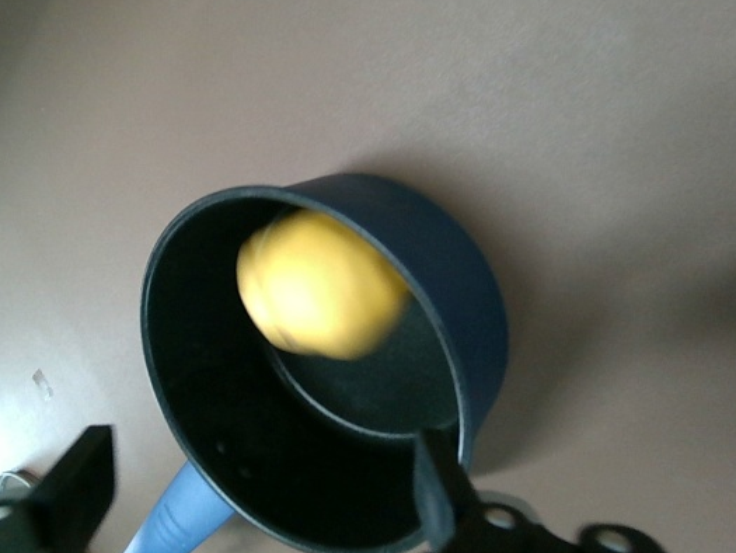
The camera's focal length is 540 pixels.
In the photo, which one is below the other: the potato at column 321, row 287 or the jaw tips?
The jaw tips appear below the potato at column 321, row 287 in the photo.
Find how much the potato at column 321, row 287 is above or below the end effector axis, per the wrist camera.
In the eye-in-hand camera, the up/down gap between the gripper's aim and the potato at column 321, row 287 is 0.033 m up.
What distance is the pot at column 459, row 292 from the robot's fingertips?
From the end effector fingertips to the pot at column 459, row 292 it is 0.102 m.
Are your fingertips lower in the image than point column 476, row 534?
No.
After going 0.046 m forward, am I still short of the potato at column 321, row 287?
Yes.
